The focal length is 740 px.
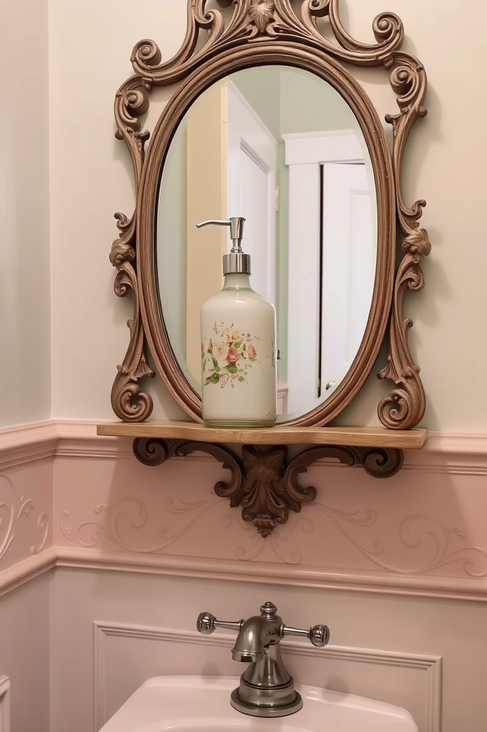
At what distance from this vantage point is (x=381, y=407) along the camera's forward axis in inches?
42.1

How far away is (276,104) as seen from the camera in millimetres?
1139

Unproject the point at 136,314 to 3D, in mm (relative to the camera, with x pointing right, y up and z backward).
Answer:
(-169, 80, -1180)

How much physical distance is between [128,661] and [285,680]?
0.29 m

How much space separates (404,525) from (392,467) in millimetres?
91

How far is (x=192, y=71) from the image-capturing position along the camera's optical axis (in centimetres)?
117

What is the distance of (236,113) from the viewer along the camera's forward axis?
3.80 feet

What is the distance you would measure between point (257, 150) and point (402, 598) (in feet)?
2.29

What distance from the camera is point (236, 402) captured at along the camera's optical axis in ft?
3.41

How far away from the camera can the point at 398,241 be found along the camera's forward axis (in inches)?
43.0

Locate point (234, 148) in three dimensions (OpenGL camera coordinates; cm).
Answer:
(-1, 32, -115)

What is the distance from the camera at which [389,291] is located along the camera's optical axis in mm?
1079

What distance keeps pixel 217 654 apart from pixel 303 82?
0.88 m

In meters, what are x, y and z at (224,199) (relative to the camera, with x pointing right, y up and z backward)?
(-0.03, 0.25, -1.16)

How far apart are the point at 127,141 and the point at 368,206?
393 mm

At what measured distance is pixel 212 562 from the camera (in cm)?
115

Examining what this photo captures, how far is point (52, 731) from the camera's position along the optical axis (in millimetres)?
1211

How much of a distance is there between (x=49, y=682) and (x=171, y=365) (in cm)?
57
